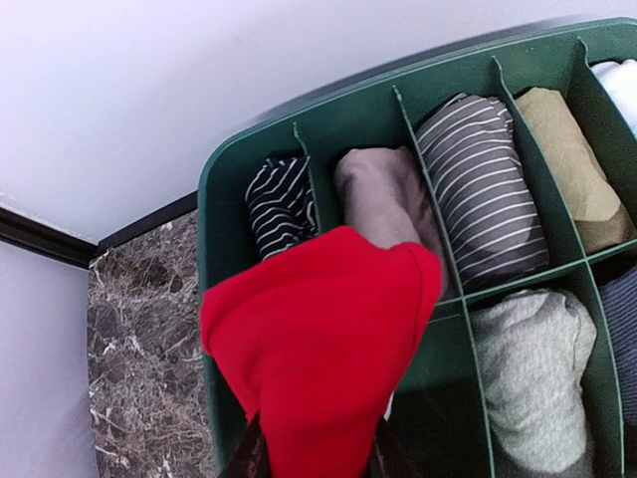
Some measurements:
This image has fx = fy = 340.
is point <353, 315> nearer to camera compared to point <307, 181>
yes

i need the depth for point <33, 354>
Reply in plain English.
The camera is separated from point <33, 354> by 30.9 centimetres.

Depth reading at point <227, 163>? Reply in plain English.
From where the picture was taken, point <227, 163> is about 20.3 centimetres away.

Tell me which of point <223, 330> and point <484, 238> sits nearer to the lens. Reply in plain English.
Of point <484, 238> and point <223, 330>, the one nearer the lens is point <223, 330>.

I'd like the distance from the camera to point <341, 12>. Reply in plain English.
Seen from the camera, point <341, 12> lies at a depth of 18.1 centimetres.

